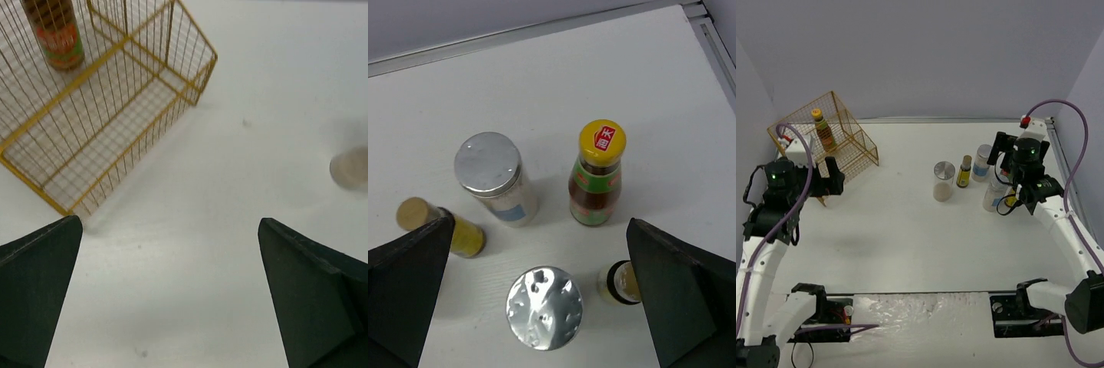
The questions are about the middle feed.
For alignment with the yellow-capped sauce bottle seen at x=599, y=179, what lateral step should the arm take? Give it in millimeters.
Something like 48 millimeters to the right.
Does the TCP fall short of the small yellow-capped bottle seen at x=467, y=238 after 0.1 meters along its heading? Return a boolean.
False
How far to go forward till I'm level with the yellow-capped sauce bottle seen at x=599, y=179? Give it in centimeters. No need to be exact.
Looks like 8 centimeters.
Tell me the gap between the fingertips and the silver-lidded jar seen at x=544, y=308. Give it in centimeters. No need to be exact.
9 centimeters away.
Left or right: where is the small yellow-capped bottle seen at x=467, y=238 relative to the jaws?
Left, as far as I can tell.
